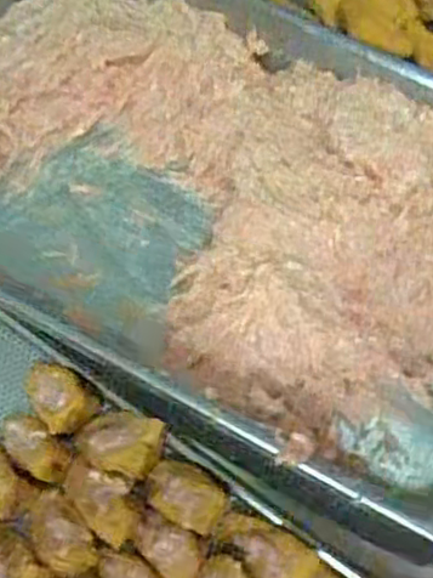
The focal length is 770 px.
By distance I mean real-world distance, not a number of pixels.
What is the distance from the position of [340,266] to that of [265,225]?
6.5 centimetres

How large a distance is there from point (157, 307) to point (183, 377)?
0.07 meters

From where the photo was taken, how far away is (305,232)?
586 mm

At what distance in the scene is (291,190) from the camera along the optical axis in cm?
60.0

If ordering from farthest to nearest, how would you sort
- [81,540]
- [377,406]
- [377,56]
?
[377,56] → [377,406] → [81,540]

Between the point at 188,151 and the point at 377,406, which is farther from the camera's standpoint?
the point at 188,151

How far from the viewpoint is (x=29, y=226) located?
625 millimetres

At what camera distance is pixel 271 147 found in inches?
24.39

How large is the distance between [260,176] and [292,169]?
0.091 ft

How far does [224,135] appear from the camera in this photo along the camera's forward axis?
62.4 cm

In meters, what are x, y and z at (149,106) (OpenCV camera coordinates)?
(-0.057, -0.157, 0.654)

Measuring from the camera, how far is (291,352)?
1.840ft

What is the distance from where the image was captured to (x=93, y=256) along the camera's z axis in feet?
2.03

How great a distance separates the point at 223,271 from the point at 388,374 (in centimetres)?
14.3

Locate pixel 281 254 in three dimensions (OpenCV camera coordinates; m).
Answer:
(0.050, -0.027, 0.582)

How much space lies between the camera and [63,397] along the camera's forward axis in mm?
542

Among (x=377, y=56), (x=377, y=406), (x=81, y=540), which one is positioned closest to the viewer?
(x=81, y=540)

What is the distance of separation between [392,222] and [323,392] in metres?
0.14

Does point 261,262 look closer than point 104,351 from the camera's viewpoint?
No

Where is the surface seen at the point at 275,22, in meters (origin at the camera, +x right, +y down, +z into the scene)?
(0.052, -0.232, 0.654)

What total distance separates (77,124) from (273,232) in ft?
0.66

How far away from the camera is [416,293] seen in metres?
0.57
